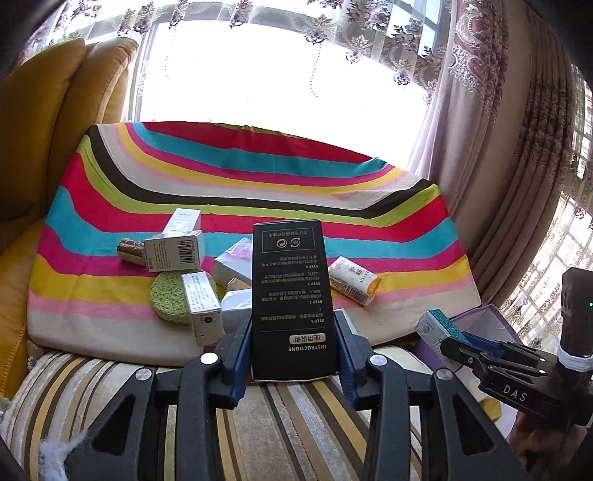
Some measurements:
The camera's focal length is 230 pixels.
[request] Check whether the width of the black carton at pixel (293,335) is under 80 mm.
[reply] yes
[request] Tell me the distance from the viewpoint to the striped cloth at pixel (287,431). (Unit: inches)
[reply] Around 5 in.
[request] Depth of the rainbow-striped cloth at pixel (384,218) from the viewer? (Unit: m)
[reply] It's 0.57 m away.
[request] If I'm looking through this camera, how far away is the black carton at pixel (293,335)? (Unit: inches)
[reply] Its depth is about 4 in.
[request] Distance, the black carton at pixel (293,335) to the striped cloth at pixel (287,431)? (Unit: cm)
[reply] Best guess: 9 cm.
